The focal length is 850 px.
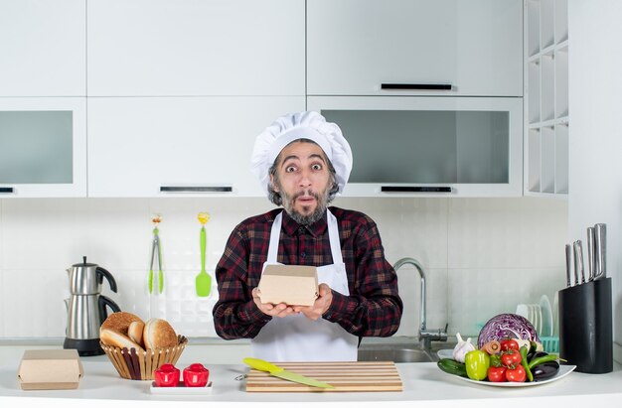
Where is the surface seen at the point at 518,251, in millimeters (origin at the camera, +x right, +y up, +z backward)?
(810, -186, -3336)

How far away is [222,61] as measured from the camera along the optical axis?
2.88m

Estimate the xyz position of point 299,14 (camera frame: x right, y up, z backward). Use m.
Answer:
(-0.04, 0.64, -2.88)

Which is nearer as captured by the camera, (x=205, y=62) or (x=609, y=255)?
(x=609, y=255)

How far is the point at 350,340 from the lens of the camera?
2.28 meters

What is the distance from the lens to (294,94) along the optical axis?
113 inches

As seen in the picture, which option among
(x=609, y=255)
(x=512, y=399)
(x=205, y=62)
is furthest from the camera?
(x=205, y=62)

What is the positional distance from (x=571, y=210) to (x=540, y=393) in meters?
0.72

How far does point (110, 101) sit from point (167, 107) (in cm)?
19

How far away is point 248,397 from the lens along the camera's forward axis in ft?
5.46

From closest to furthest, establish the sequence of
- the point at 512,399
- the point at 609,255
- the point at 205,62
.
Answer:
the point at 512,399 → the point at 609,255 → the point at 205,62

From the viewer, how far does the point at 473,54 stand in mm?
2920

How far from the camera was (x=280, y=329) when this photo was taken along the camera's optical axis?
89.5 inches

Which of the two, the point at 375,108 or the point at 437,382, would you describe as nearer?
the point at 437,382

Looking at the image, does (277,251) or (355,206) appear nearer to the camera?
(277,251)

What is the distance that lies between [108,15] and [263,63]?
1.78ft

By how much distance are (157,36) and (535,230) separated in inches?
63.6

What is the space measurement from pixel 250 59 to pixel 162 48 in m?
0.30

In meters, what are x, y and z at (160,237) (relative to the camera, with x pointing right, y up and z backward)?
(-0.58, -0.13, -3.28)

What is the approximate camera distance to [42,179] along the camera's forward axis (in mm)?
2904

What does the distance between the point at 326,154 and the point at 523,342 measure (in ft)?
2.34

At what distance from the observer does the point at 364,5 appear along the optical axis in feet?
9.50

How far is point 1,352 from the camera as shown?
10.2 feet
